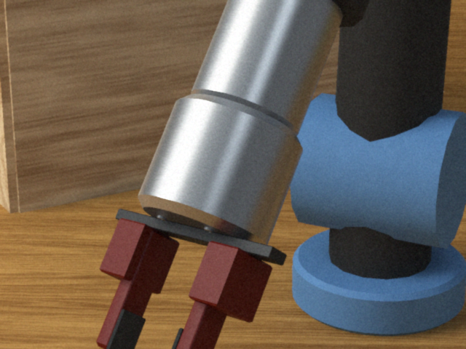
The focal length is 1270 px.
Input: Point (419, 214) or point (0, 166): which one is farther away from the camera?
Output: Point (0, 166).
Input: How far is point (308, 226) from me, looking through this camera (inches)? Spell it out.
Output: Forty-four inches.
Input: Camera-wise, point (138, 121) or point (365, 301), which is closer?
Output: Point (365, 301).
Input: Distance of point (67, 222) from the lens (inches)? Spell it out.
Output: Forty-five inches.
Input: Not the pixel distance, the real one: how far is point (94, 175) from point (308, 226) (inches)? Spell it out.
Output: Eight inches.
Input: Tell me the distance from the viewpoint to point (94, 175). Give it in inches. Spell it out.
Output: Forty-six inches.
